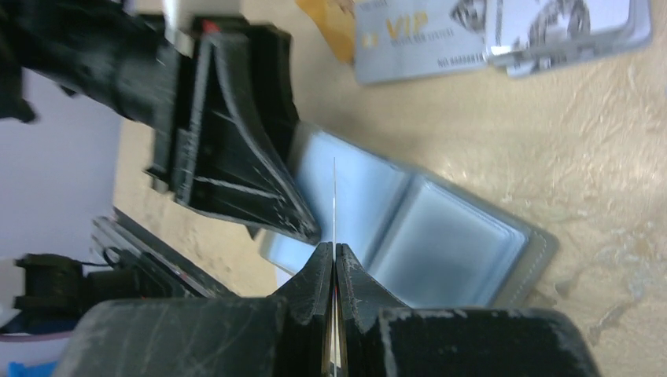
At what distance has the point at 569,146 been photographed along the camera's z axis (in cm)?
15.4

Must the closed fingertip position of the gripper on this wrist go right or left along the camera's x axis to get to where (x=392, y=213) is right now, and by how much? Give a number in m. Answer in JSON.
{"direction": "right", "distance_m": 0.032}

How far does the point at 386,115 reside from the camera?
22.4 centimetres

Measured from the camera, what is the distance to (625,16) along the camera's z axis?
5.17 inches

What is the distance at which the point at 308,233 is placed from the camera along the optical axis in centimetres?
20.4

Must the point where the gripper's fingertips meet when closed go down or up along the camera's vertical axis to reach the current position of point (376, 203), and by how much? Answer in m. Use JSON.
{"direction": "up", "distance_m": 0.020}

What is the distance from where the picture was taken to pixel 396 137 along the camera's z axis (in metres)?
0.218

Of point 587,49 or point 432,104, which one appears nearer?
point 587,49

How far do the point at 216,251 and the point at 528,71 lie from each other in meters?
0.324

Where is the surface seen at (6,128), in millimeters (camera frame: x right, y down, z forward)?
(-561, -109, 569)

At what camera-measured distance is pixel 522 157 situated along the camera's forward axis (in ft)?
0.548

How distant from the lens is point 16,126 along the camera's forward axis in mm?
577

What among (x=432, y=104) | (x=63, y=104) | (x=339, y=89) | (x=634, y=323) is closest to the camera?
(x=634, y=323)

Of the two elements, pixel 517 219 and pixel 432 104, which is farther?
pixel 432 104

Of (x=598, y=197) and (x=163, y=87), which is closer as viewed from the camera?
(x=598, y=197)

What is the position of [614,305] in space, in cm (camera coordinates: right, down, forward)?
(11.4, 4.7, 14.0)

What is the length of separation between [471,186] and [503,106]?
0.044 metres

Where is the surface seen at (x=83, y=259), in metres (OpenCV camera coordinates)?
(-0.517, 0.134, 0.681)

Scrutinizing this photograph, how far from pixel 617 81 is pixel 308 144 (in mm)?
155

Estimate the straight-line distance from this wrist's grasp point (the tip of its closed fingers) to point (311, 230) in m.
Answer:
0.057

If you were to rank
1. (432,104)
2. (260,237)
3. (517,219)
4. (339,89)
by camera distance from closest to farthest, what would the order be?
1. (517,219)
2. (432,104)
3. (339,89)
4. (260,237)

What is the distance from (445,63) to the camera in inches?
7.60

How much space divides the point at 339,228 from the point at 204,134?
0.314ft

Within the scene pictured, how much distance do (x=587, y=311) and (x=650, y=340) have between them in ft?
0.070

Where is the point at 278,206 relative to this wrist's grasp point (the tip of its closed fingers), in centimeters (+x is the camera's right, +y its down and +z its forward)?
(-3.4, -1.9, 5.2)

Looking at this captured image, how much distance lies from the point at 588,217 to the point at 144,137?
22.86 inches

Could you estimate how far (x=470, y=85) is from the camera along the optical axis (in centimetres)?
18.6
